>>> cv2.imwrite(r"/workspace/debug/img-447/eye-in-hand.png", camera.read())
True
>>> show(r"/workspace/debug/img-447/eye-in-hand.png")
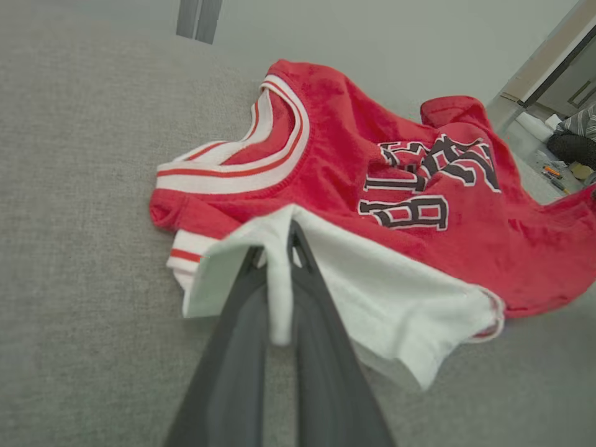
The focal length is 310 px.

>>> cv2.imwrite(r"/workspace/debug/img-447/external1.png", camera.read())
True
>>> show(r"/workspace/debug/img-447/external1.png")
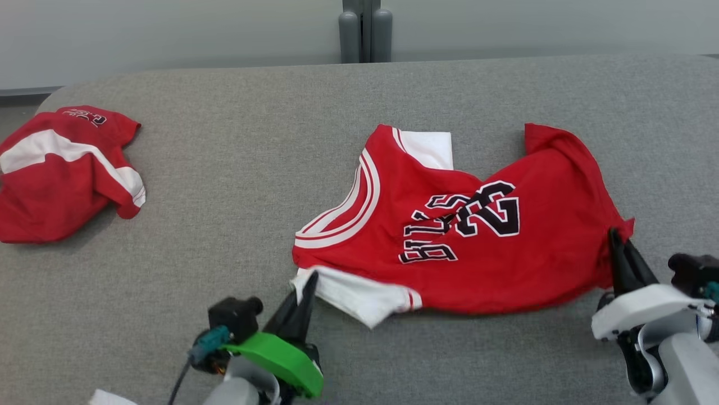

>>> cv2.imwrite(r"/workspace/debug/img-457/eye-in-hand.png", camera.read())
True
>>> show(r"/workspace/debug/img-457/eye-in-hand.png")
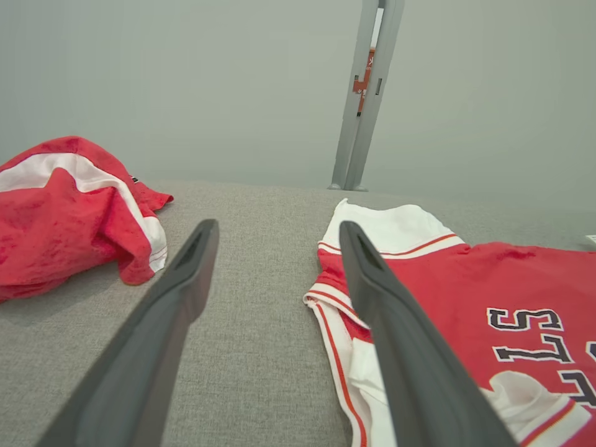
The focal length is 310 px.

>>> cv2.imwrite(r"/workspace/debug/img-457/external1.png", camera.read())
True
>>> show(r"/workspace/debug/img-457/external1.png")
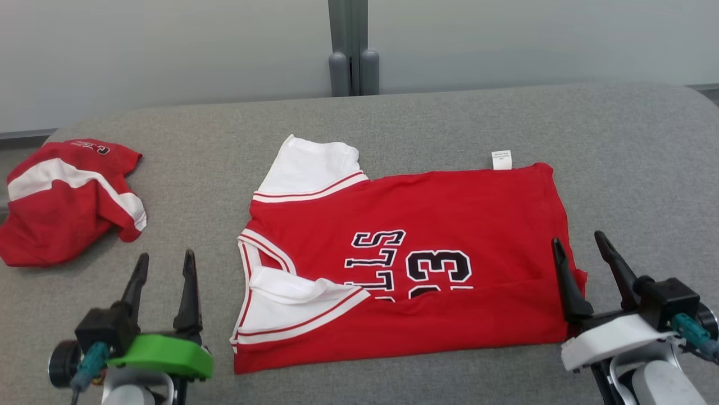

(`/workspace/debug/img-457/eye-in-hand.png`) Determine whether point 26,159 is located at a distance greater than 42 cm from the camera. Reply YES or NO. NO
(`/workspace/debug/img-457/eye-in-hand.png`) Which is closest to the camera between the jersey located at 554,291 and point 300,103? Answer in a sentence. Of the jersey located at 554,291 and point 300,103, the lower depth value goes to the jersey located at 554,291.
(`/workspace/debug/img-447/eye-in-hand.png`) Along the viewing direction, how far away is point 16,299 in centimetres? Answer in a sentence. Point 16,299 appears at a camera distance of 10.5 cm.
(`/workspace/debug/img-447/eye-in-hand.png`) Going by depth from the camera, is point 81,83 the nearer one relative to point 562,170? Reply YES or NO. YES
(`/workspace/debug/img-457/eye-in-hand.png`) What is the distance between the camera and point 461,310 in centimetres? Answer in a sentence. The distance from the camera to point 461,310 is 26.8 cm.
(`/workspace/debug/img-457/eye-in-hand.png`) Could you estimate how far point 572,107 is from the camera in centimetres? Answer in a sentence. The range from the camera to point 572,107 is 74.5 cm.
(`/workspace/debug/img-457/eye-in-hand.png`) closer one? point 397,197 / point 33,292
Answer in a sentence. Point 397,197 and point 33,292 differ in depth, and the closer of them is point 33,292.
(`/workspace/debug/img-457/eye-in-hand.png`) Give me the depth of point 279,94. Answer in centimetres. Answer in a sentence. The depth of point 279,94 is 67.0 cm.
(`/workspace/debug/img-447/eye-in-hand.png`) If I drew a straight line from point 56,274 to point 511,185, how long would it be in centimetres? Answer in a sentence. distance from point 56,274 to point 511,185 is roughly 39.6 cm
